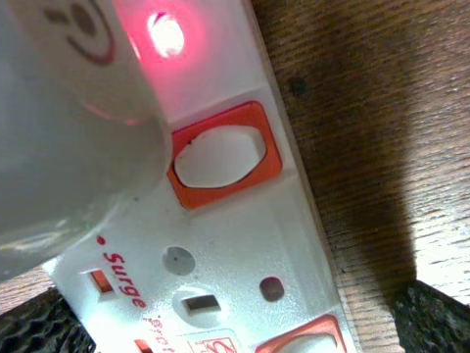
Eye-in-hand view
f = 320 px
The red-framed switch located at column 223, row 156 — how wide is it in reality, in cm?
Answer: ~1.5 centimeters
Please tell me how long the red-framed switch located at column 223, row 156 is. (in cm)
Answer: ~2.2 centimeters
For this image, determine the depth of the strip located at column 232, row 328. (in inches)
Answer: ~2.9 inches
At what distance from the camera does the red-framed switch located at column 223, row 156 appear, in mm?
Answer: ~60 millimeters
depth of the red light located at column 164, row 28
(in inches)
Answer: ~2.1 inches
